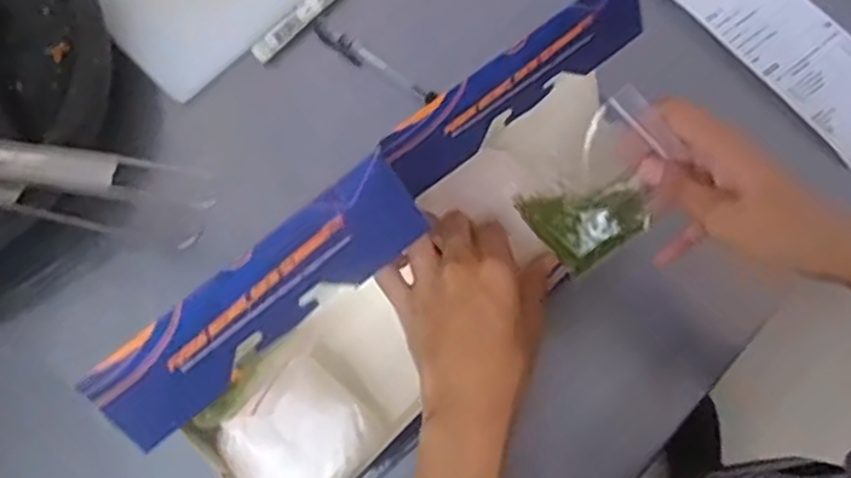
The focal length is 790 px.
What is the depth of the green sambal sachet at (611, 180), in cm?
42.4
